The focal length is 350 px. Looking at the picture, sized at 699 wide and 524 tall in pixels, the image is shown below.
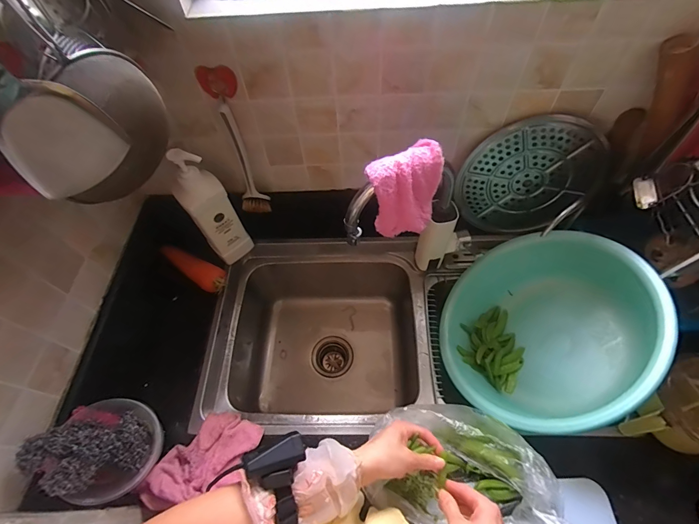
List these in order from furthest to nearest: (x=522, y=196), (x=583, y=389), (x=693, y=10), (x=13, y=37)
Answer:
(x=522, y=196) > (x=583, y=389) > (x=693, y=10) > (x=13, y=37)

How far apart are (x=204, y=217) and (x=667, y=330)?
77.8 centimetres

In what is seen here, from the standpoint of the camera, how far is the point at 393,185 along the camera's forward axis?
1.616 ft

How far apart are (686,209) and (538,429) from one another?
427 millimetres

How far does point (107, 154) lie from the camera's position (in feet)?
1.20

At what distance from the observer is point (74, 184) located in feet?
1.18

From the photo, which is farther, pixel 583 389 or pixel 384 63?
pixel 583 389

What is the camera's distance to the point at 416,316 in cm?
78.0

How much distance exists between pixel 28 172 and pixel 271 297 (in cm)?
69.2

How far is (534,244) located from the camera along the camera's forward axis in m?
0.75

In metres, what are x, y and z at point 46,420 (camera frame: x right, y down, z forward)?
(-0.461, 0.241, 0.538)

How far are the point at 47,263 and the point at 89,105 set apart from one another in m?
0.33

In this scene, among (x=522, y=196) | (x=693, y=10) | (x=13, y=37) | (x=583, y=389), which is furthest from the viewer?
(x=522, y=196)

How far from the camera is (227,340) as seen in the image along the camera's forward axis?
2.478 ft

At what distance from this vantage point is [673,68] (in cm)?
53.1

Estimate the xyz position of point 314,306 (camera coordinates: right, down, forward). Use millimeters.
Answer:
(-97, 125, 988)

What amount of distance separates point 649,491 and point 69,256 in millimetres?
1037

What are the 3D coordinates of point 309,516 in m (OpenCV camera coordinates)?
(-0.047, 0.297, 0.413)

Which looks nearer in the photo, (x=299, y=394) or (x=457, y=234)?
(x=457, y=234)

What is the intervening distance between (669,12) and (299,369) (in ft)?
3.15

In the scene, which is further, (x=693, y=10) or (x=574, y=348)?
(x=574, y=348)

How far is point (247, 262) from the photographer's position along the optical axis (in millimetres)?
841

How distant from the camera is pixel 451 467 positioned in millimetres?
582
